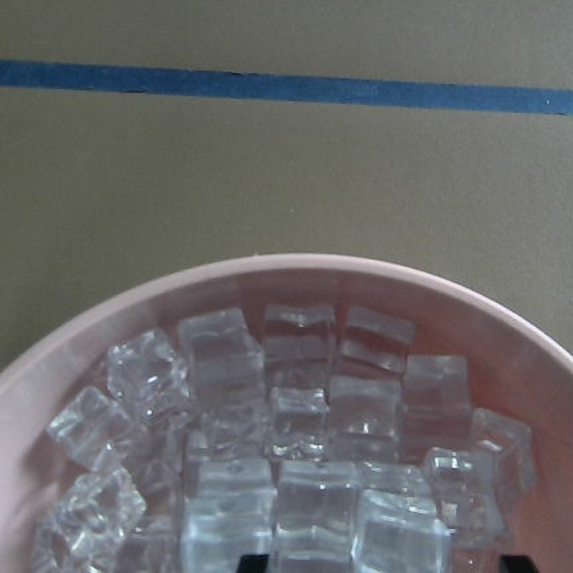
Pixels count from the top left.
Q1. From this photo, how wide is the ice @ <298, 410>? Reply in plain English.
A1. Somewhere near 18mm.

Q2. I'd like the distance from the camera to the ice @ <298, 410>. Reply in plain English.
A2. The camera is 195mm from the ice @ <298, 410>.

